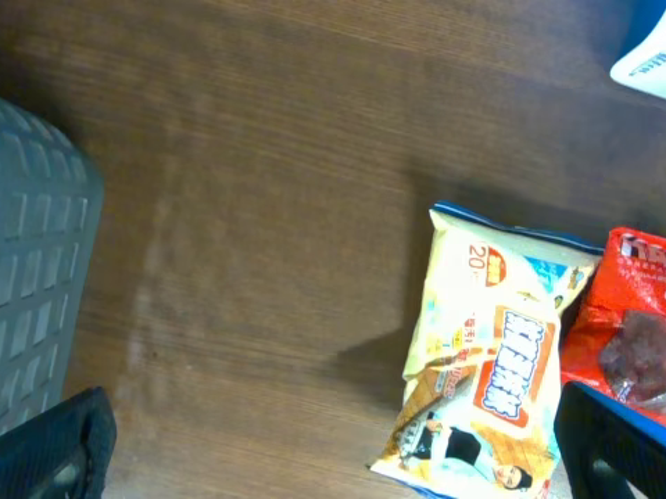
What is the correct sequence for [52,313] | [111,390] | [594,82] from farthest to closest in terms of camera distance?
[111,390]
[594,82]
[52,313]

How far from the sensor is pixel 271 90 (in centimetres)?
34.7

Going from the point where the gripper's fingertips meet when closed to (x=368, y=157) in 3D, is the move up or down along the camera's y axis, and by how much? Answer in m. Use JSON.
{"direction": "up", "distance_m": 0.105}

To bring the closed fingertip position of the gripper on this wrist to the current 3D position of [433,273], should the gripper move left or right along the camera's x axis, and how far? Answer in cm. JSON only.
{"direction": "right", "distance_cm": 7.3}

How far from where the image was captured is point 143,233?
356 millimetres

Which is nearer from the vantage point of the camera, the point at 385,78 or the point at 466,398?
the point at 466,398

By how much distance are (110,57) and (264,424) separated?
0.314 meters

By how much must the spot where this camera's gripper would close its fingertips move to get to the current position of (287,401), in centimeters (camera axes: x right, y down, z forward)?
(-3.6, 8.9, 26.8)

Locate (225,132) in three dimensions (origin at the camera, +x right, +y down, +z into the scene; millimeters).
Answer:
(-83, -91, 350)

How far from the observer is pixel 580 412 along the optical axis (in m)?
0.086

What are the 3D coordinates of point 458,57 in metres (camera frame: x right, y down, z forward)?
(0.096, -0.147, 0.341)

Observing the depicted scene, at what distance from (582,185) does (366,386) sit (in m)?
0.231

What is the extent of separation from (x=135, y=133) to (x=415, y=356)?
10.87 inches

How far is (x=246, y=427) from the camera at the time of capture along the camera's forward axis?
1.201ft

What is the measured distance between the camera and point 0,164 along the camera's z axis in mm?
217

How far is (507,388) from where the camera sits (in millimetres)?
316

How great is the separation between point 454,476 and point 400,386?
0.077 meters

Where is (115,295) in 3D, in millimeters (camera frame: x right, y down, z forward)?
(-173, 37, 361)

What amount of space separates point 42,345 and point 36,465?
0.893ft

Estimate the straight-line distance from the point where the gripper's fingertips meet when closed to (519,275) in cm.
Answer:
24.8

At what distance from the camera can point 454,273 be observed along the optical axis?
319 millimetres

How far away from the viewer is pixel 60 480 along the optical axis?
82 mm

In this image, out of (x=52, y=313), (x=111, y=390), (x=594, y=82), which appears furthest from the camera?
(x=111, y=390)

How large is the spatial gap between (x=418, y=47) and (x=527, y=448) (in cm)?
30.5

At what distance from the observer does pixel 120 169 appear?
35.3 cm

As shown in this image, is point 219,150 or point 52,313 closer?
point 52,313

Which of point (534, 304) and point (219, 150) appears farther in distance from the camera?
point (219, 150)
